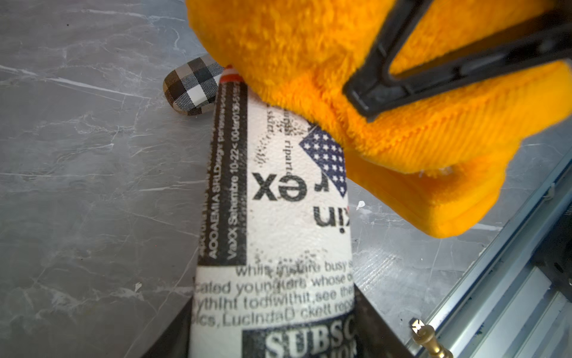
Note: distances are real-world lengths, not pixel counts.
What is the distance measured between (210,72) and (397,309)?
12.45 inches

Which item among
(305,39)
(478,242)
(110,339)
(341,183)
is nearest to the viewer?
(305,39)

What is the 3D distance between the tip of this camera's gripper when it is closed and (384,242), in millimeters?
179

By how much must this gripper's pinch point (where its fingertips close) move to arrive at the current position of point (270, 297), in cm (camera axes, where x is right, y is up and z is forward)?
(-0.3, 1.3, -3.0)

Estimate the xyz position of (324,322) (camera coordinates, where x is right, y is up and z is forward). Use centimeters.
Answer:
(1.5, -4.7, 6.8)

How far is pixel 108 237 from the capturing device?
206mm

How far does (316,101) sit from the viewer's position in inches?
3.07

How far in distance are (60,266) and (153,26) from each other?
30.8cm

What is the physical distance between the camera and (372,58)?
63 millimetres

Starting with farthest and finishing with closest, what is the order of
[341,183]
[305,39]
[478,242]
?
[478,242], [341,183], [305,39]

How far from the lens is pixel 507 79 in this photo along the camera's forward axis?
0.197 ft

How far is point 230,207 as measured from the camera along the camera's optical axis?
70 mm

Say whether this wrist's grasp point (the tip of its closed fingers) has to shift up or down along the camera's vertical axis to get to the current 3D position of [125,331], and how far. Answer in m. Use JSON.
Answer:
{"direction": "down", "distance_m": 0.084}

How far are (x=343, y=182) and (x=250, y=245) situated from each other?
1.71 inches

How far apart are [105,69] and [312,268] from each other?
35.4cm

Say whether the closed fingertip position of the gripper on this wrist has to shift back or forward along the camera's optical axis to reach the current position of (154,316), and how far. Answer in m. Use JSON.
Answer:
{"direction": "forward", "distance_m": 0.094}

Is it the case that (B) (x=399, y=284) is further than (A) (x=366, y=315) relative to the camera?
Yes

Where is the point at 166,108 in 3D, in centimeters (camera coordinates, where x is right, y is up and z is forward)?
(-14.6, 8.1, 25.6)

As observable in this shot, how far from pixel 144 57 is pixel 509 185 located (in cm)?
51.9

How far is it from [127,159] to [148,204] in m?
0.059

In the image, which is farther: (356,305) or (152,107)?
(152,107)

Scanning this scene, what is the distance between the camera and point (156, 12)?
0.999ft

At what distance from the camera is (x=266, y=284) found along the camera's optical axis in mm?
66

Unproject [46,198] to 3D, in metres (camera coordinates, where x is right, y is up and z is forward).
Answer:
(-0.249, -0.023, 0.212)

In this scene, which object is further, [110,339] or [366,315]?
[110,339]

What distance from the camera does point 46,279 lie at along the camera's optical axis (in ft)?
0.627

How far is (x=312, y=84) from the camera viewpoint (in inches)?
2.92
